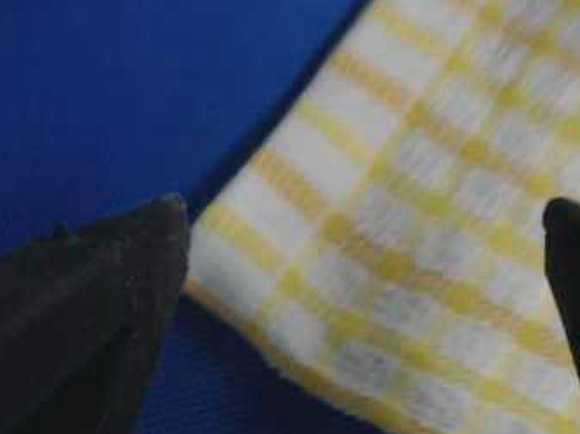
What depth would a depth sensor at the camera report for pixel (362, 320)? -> Approx. 0.188 metres
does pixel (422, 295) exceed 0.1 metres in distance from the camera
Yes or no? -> Yes
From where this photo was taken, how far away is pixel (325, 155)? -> Approx. 0.200 metres
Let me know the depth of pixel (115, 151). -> Approx. 0.203 metres
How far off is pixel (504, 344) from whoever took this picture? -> Approx. 0.186 metres
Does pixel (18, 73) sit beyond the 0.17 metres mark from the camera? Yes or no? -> Yes
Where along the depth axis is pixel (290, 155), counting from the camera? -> Approx. 0.199 metres
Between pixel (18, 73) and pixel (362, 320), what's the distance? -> Approx. 0.081 metres
